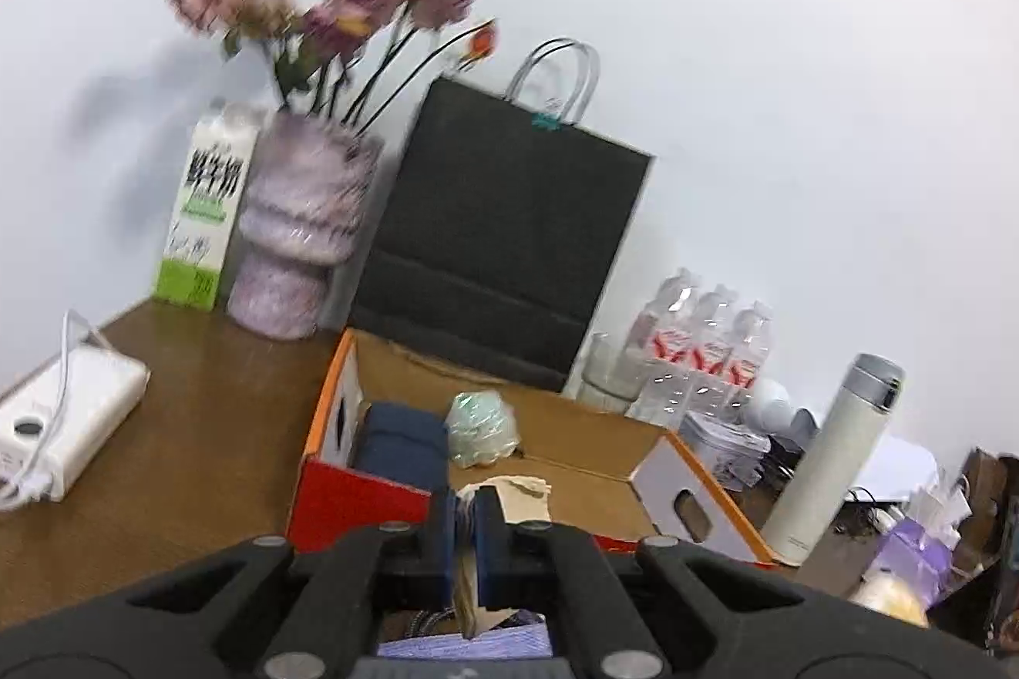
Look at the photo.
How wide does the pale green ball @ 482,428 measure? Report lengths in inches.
2.3 inches.
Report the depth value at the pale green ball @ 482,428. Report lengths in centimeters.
46.0 centimeters.
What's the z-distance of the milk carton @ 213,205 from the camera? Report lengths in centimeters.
56.0 centimeters.
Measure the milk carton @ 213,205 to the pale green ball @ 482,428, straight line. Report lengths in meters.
0.373 meters.
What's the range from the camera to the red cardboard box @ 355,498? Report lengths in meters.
0.289 meters.
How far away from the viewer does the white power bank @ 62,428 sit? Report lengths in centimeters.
27.6 centimeters.
